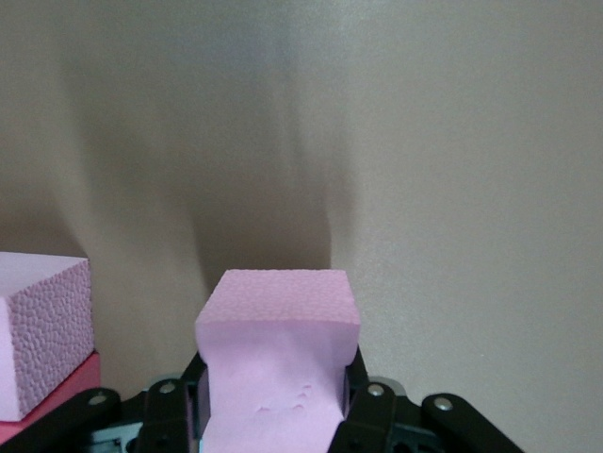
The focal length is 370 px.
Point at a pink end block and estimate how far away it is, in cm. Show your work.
Location: (277, 330)
Opposite edges: (204, 361), (350, 361)
Size in the image = 350 − 204 = 146 px
True size ≈ 5.4 cm
Depth = focal length × true size ÷ size in the image = 370 × 5.4 ÷ 146 = 13.7 cm
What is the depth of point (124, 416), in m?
0.108
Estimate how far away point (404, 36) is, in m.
0.184
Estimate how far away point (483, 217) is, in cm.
20.2
